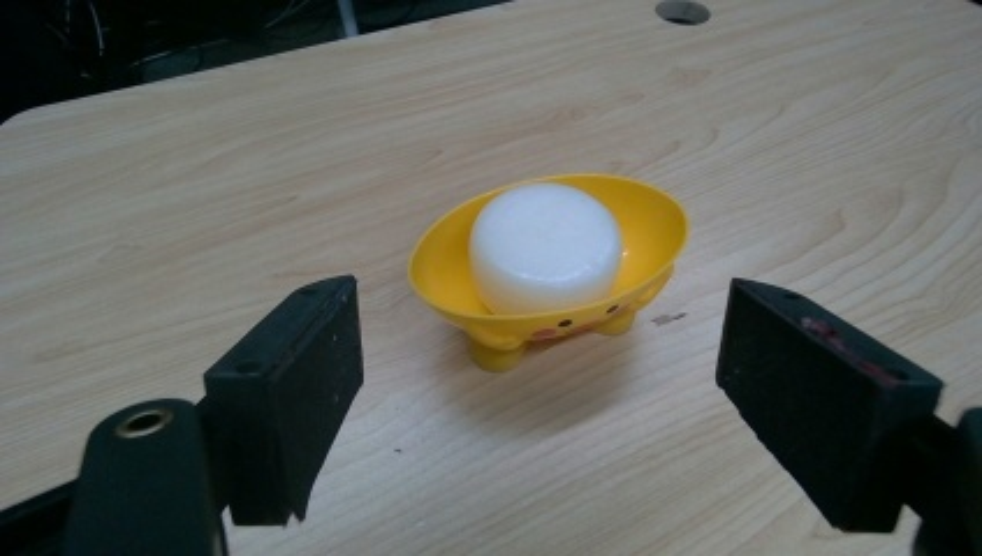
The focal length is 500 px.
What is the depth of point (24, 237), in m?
0.295
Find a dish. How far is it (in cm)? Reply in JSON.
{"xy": [649, 239], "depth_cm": 23.9}
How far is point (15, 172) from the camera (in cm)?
32.8
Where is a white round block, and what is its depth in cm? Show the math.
Pixel: (545, 246)
Edges: (471, 247), (621, 247)
Span in the image = 621 - 471 = 150 px
Real span ~ 6.3 cm
Distance = focal length * real span / span in the image = 500 * 6.3 / 150 = 21.0 cm
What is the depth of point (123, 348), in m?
0.250
